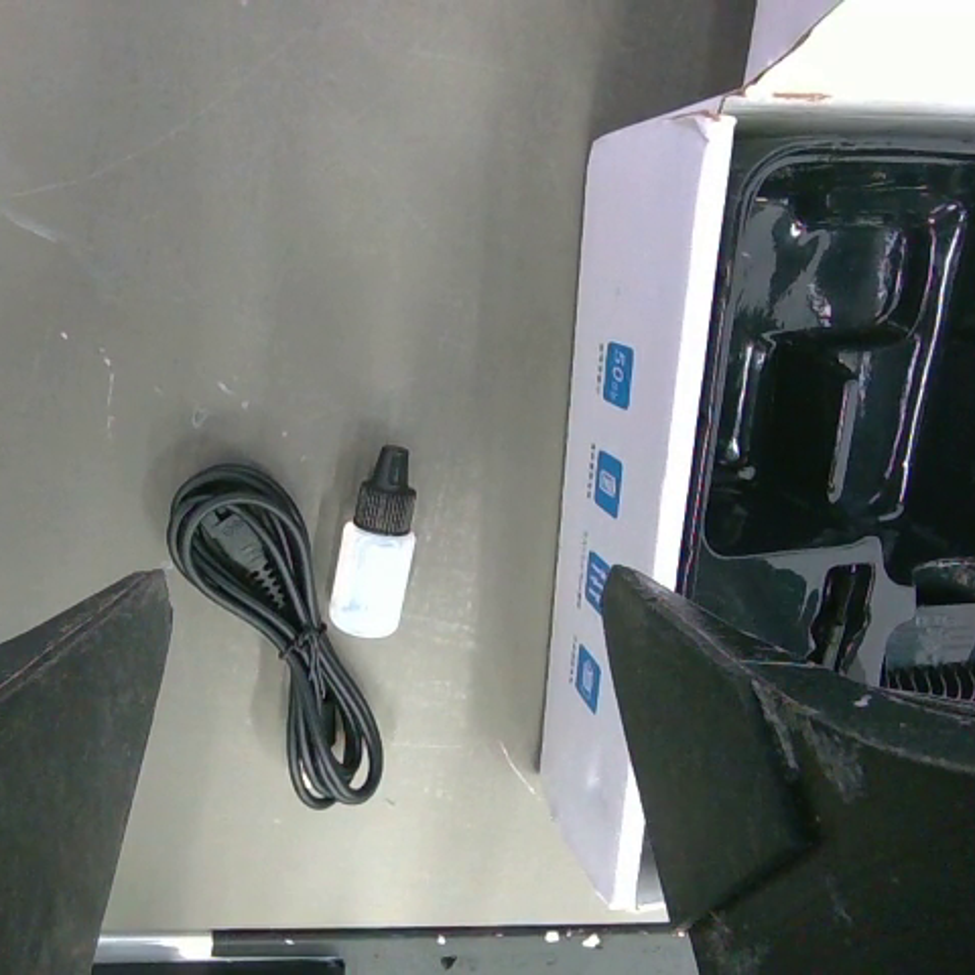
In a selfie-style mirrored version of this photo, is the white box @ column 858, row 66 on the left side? yes
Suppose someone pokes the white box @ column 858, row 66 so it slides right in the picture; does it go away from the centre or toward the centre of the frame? away from the centre
